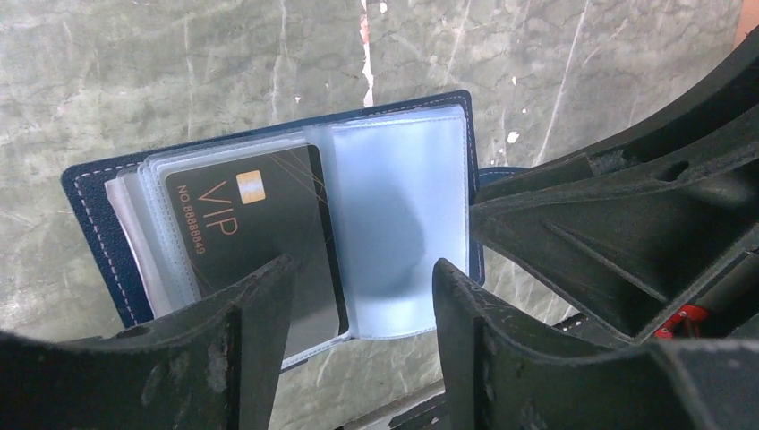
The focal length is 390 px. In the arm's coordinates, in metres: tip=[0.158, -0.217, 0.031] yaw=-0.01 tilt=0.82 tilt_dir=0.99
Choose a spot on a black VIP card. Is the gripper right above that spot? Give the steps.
Black VIP card: at (249, 202)
Where the gripper would land: (350, 254)
Gap right in the picture ≈ -0.038 m
Gap up in the picture ≈ 0.026 m
Picture right, in the arm's axes = (cos(yaw), sin(yaw)) = (cos(-0.01), sin(-0.01)) = (1.000, -0.010)
Picture up, in the arm's axes = (-sin(yaw), cos(yaw)) = (0.010, 1.000)
Move = gap right × picture right + gap up × picture up = -0.038 × (1.000, -0.010) + 0.026 × (0.010, 1.000) = (-0.038, 0.026) m
New position = tip + move = (0.158, -0.217) + (-0.038, 0.026) = (0.120, -0.191) m
Distance to move = √((-0.038)² + 0.026²) = 0.046 m
Lined up (within 0.02 m)? 0.046 ≥ 0.02, so no
